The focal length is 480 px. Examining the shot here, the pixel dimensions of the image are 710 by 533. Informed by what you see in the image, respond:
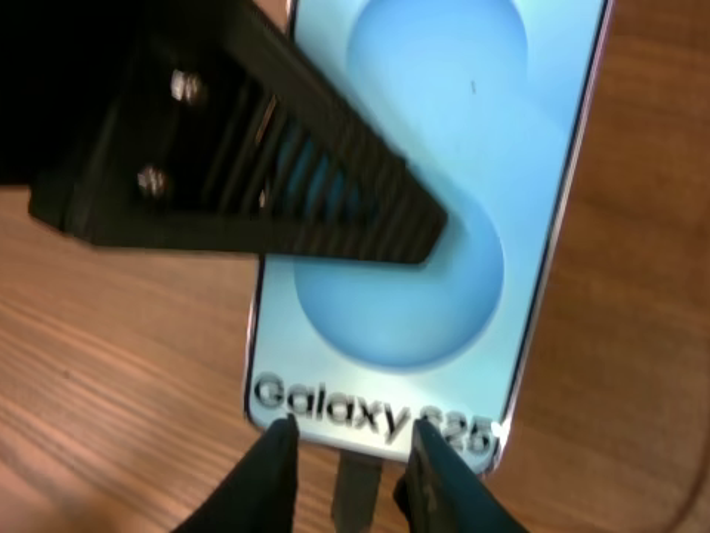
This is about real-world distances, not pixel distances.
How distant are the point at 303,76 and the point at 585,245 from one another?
0.241 metres

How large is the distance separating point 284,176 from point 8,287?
1.221ft

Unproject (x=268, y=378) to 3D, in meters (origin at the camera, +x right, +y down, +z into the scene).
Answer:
(-0.023, 0.030, 0.129)

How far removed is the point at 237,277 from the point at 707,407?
0.952 ft

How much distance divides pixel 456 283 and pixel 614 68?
243mm

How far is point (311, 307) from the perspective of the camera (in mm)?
123

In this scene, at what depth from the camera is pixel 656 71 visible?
0.278 meters

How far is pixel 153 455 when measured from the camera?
0.333m

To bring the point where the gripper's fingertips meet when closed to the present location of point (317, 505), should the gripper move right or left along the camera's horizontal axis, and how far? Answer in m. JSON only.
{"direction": "left", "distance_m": 0.023}

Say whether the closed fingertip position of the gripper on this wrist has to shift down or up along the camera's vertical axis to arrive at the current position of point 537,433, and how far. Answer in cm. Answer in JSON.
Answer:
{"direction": "down", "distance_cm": 6.3}

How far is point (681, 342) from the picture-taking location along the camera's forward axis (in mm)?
267

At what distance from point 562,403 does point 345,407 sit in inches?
7.83

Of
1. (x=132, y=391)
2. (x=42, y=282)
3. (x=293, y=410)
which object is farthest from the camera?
(x=42, y=282)

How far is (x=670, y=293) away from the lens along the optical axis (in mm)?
269

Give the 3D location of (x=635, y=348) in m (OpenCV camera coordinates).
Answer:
(0.159, 0.047, 0.272)

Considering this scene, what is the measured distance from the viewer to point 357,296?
0.399 ft

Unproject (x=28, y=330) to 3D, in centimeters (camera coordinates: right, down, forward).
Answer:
(-24.8, 4.9, 36.1)

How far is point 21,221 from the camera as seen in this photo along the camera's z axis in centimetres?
36.8

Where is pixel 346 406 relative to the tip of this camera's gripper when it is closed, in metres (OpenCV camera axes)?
(-0.002, 0.003, 0.033)

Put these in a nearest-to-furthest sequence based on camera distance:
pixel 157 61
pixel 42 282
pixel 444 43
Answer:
pixel 157 61, pixel 444 43, pixel 42 282

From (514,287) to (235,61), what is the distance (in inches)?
3.11

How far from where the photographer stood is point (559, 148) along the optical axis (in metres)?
0.109

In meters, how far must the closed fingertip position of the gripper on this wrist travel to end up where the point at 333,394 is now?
0.033

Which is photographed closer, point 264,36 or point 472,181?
point 264,36

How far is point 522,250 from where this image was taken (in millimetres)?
114

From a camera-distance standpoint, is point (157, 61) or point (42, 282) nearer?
point (157, 61)
